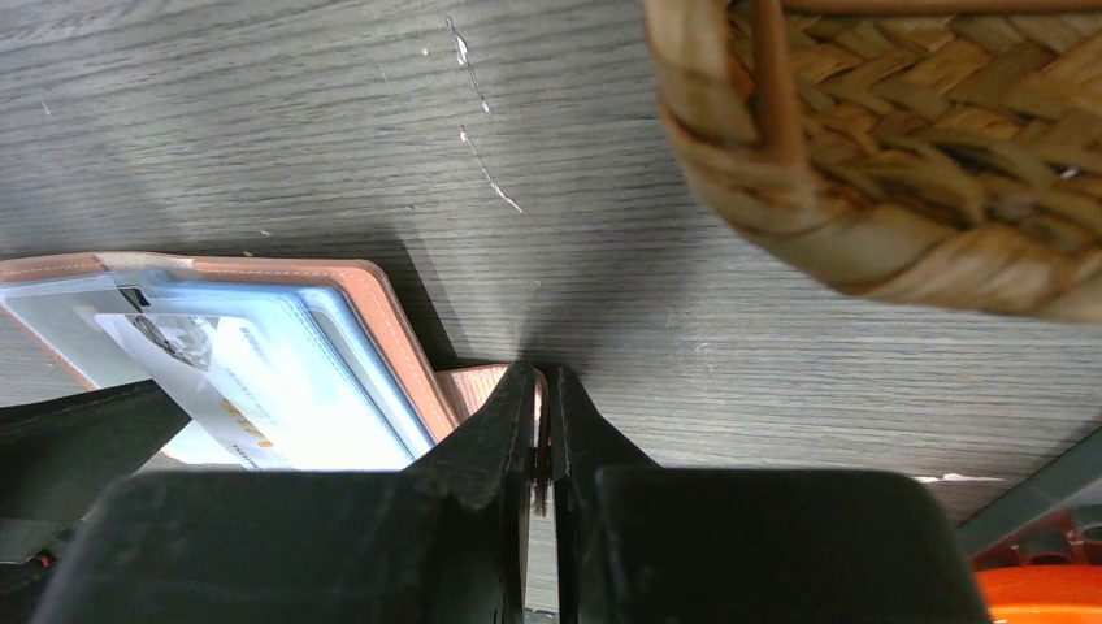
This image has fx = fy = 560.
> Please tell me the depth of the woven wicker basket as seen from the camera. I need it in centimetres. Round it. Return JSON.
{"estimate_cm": 5}
